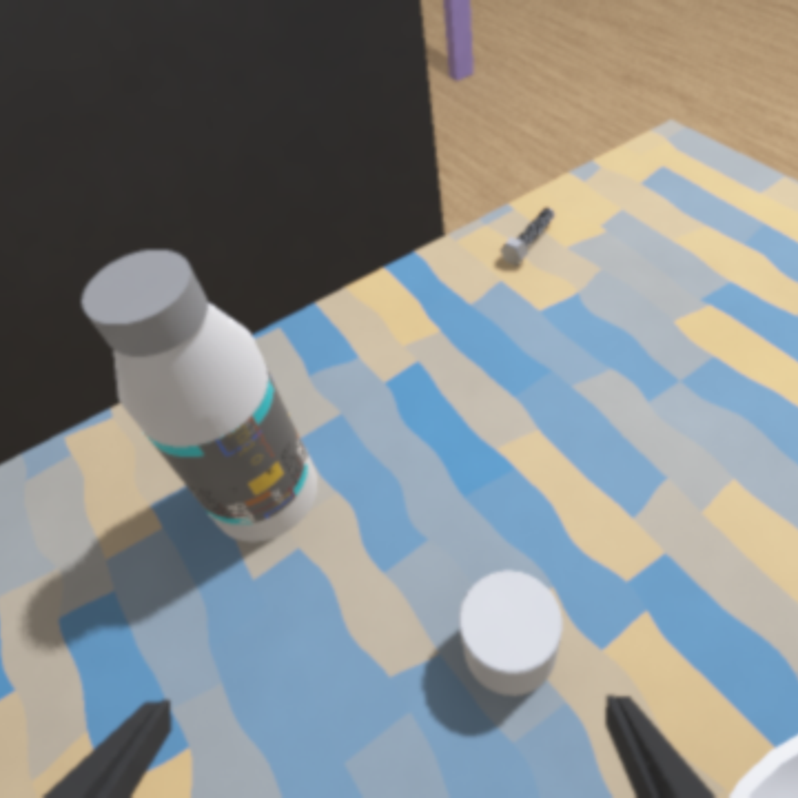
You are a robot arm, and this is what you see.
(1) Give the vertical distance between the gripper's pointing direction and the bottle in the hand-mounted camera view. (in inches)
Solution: up by 2.5 inches
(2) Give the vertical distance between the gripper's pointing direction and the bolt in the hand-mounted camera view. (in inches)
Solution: up by 4.7 inches
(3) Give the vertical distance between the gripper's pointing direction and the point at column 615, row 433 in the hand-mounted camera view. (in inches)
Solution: up by 1.4 inches
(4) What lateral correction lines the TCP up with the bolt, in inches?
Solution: right by 2.2 inches
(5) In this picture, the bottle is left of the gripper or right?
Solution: left
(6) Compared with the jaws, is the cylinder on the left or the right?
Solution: right
